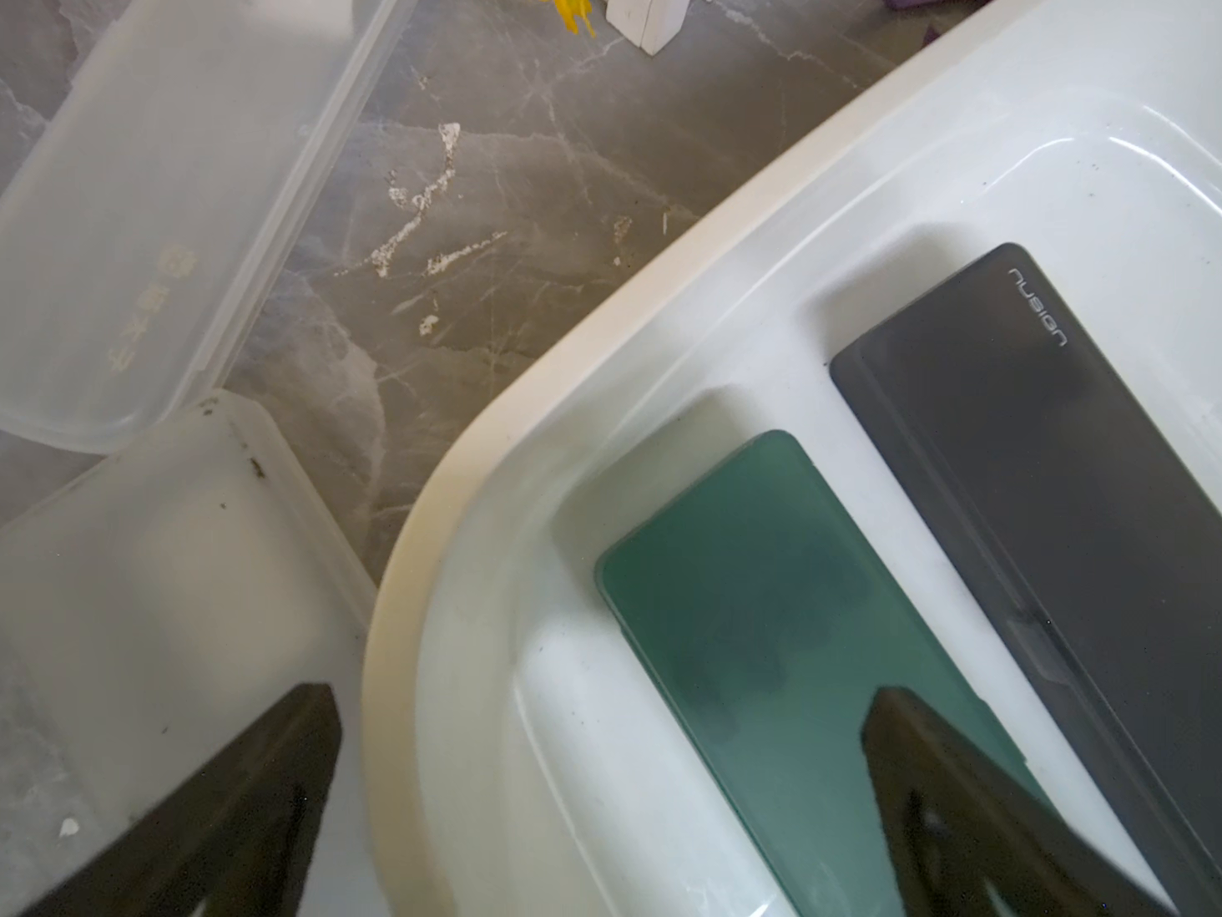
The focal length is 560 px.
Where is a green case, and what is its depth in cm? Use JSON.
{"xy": [767, 615], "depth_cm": 15.4}
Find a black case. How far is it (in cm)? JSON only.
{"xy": [1218, 727], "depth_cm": 15.7}
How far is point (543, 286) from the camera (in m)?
0.194
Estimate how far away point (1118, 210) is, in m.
0.219
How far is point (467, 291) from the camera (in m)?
0.191
